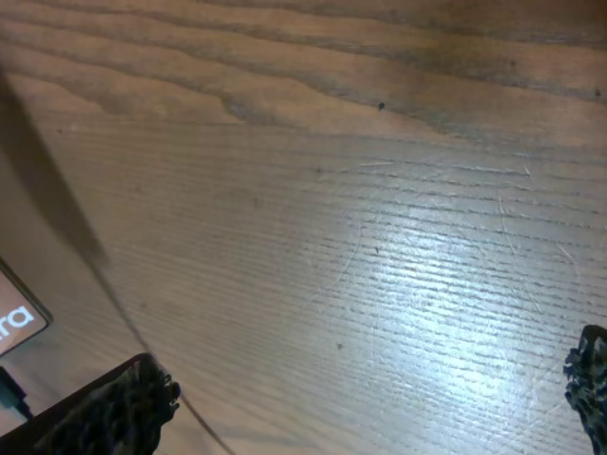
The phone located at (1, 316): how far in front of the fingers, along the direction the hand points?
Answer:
10.7 cm.
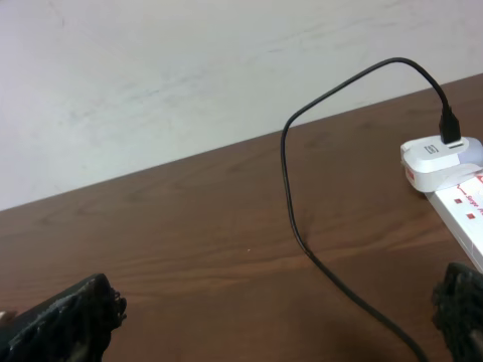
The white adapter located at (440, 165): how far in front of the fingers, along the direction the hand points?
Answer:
20.8 cm.
